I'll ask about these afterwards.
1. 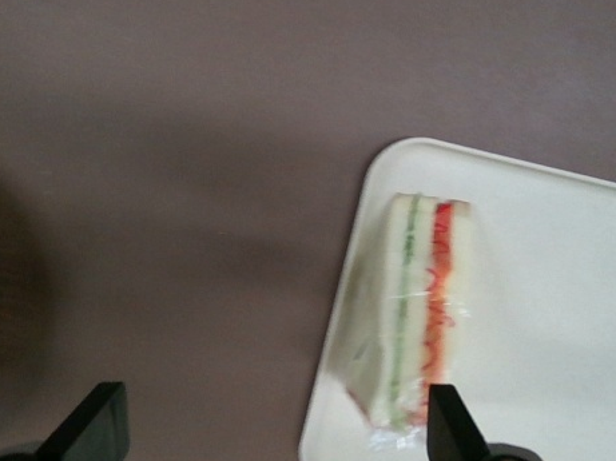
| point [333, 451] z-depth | 387 millimeters |
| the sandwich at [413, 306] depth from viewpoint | 271 millimeters |
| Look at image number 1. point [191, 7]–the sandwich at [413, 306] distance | 231 millimeters |
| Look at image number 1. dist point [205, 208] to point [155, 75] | 93 millimeters |
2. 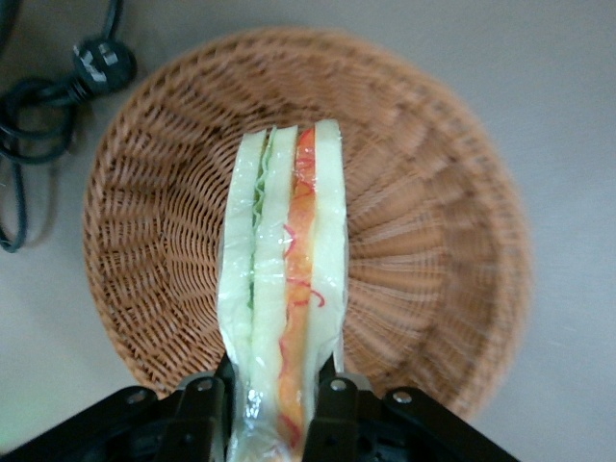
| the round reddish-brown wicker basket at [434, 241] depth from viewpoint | 247 millimeters |
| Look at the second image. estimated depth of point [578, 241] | 241 millimeters |
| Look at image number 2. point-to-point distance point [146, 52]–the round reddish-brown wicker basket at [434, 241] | 253 millimeters |
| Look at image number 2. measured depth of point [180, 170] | 284 millimeters |
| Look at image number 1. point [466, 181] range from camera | 334 millimeters |
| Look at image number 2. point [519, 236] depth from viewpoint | 195 millimeters |
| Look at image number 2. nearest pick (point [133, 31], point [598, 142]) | point [598, 142] |
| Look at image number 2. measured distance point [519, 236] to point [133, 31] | 299 millimeters |
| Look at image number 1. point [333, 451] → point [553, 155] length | 261 millimeters |
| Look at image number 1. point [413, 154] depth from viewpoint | 333 millimeters |
